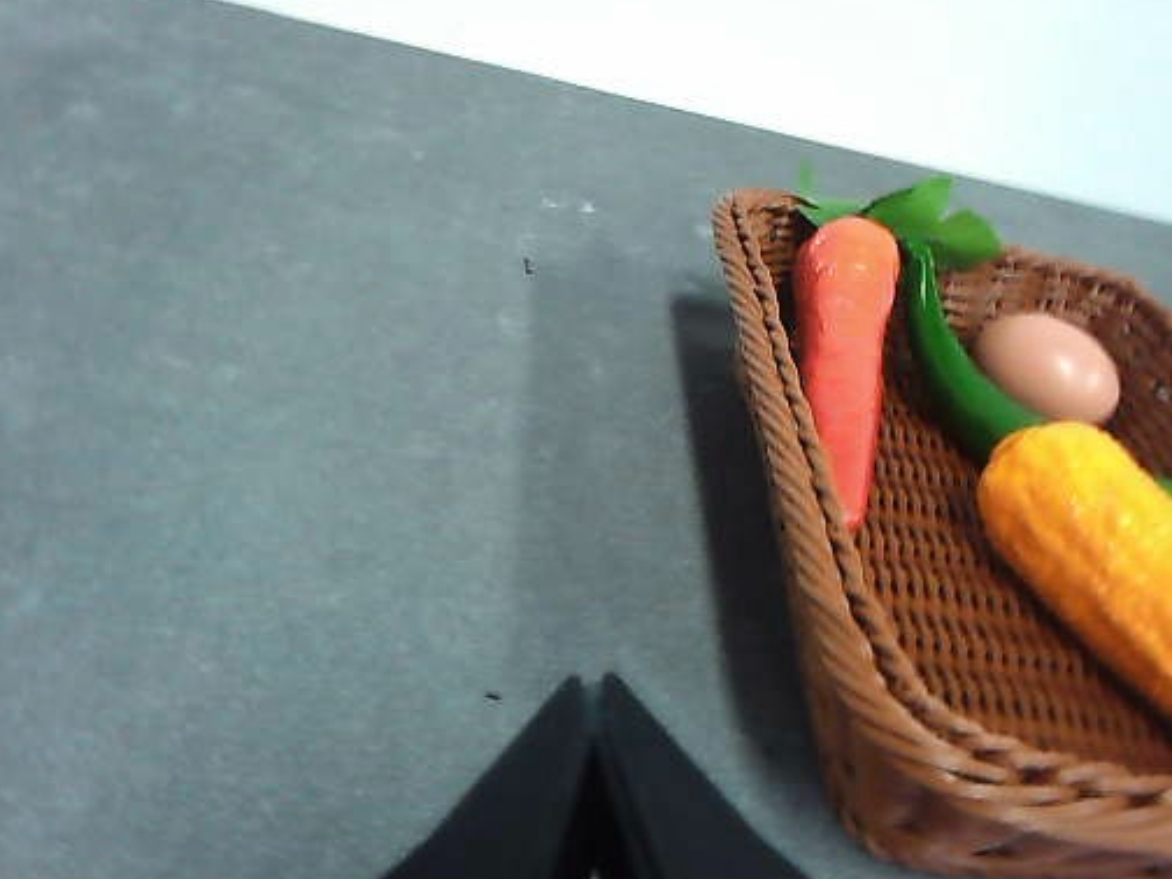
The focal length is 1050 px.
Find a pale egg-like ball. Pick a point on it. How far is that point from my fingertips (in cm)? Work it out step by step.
Where the fingertips would meet: pixel (602, 703), depth ~ 12.3 cm
Pale egg-like ball: pixel (1049, 366), depth ~ 41.6 cm
Ahead = object depth - fingertip depth = 41.6 - 12.3 = 29.3 cm
Right of the fingertips ~ 17.8 cm
Down from the fingertips ~ -6.3 cm
Total distance = sqrt(ahead**2 + right**2 + down**2) = sqrt(29.3**2 + 17.8**2 + (-6.3)**2) = 34.9 cm
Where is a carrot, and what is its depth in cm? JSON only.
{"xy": [847, 352], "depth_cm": 37.2}
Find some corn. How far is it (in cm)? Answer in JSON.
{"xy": [1156, 584], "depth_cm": 29.8}
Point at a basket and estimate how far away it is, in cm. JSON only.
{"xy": [889, 729], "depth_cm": 20.9}
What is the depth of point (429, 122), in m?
0.594
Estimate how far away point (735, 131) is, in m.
0.711
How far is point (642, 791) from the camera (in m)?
0.092
